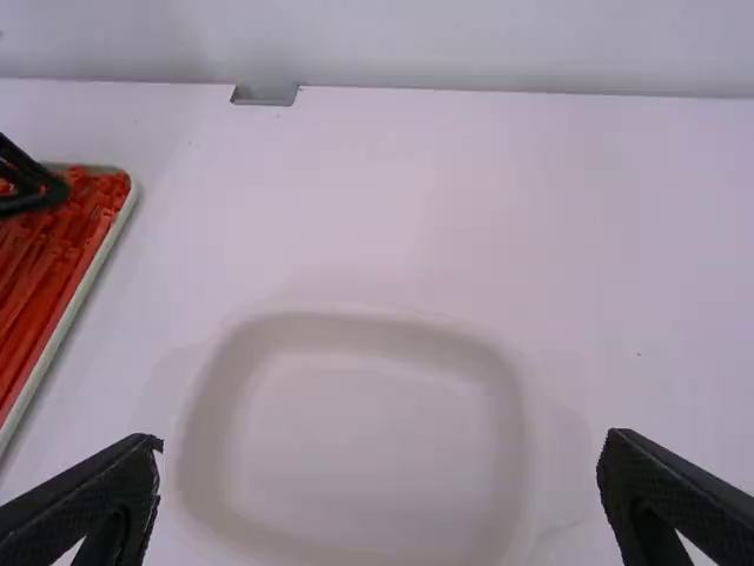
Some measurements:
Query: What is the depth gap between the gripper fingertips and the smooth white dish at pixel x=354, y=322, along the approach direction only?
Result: 7.0 inches
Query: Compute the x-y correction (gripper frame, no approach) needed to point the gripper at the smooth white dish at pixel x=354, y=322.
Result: left by 0.7 inches and down by 2.8 inches
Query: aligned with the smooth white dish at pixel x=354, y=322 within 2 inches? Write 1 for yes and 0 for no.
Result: 0
